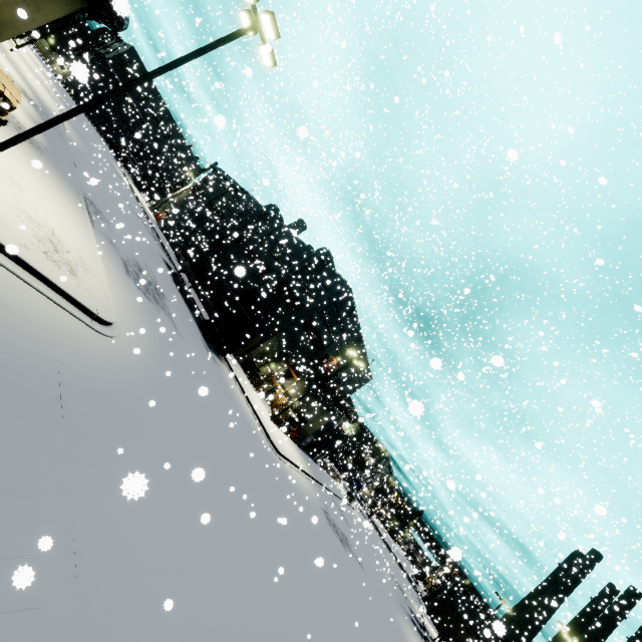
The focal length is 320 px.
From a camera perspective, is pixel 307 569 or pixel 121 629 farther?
pixel 307 569

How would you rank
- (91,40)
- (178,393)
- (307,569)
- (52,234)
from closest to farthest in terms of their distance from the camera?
(52,234) < (178,393) < (307,569) < (91,40)

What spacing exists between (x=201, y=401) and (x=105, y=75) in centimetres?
7906

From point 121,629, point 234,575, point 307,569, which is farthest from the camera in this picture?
point 307,569

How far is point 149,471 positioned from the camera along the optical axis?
7.61m

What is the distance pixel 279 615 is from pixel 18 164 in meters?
17.4

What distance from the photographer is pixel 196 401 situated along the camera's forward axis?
14.1 metres

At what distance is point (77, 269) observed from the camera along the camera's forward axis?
34.8 ft

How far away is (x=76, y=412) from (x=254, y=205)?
48.1m

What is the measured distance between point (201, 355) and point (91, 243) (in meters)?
9.32

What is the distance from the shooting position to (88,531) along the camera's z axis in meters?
5.09

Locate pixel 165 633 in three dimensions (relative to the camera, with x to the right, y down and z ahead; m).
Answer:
(-2.52, 5.05, 5.18)

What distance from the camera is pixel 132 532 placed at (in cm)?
592

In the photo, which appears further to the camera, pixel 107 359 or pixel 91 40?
pixel 91 40

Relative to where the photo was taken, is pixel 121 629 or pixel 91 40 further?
pixel 91 40

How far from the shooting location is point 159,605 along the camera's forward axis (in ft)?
17.9

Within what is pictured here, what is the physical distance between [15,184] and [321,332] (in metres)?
30.9

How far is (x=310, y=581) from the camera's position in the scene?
12.9 metres

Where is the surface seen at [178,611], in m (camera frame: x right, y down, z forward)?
(-2.54, 5.17, 5.71)

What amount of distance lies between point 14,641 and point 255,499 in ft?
34.2

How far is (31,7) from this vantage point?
1255 cm

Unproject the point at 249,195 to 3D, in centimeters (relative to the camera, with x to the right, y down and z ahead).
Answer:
(-1172, -2057, 5244)

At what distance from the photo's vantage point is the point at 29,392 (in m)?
5.78
